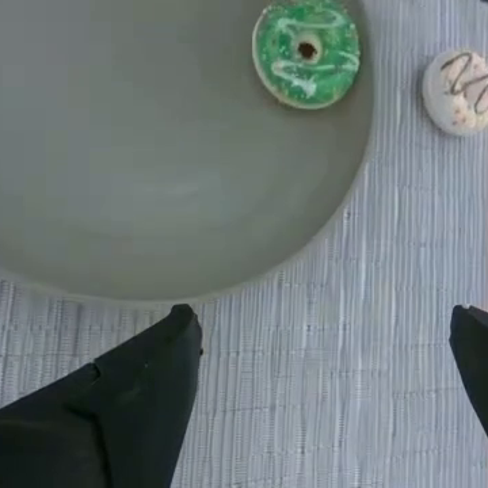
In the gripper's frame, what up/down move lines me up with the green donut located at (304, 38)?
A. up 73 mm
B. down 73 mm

A

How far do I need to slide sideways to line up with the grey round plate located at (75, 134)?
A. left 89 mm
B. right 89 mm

A

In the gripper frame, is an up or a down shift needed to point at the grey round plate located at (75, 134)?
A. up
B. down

A

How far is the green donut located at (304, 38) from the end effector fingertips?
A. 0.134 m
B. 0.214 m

A

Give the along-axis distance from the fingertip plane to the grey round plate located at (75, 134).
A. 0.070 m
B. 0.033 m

A

